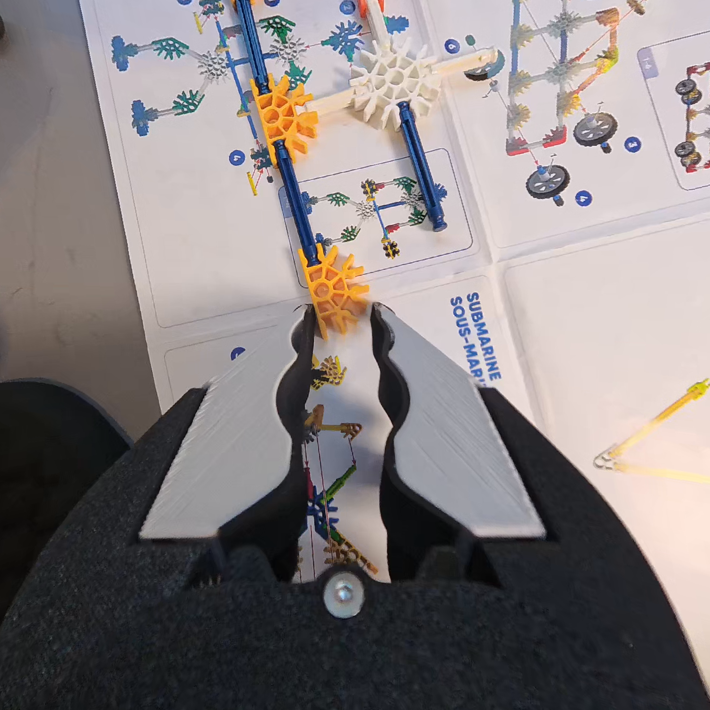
camera to the yellow connector at (332, 287) distance pls
(Unit: millimeters) Answer in a sentence.
The depth at the yellow connector at (332, 287) is 150 mm.
camera to the spot at pixel (9, 193) distance pls
(Unit: millimeters) Answer in a sentence.
The depth at the spot at pixel (9, 193) is 159 mm.
camera to the spot at pixel (674, 12) distance pls
(Unit: millimeters) Answer in a sentence.
The depth at the spot at pixel (674, 12) is 163 mm.
camera to the spot at pixel (161, 19) distance pls
(Unit: millimeters) Answer in a sentence.
The depth at the spot at pixel (161, 19) is 164 mm.
camera to the spot at pixel (206, 509) distance pls
(Unit: millimeters) Answer in a sentence.
The depth at the spot at pixel (206, 509) is 66 mm.
camera to the spot at pixel (491, 447) distance pls
(Unit: millimeters) Answer in a sentence.
The depth at the spot at pixel (491, 447) is 79 mm.
I need to know: is the spot at pixel (606, 522) over 30 mm from the camera? Return a boolean.
True
Along the viewing direction, how far away is the spot at pixel (210, 33)? (Unit: millimeters) Answer in a sentence.
The spot at pixel (210, 33) appears at a camera distance of 163 mm.
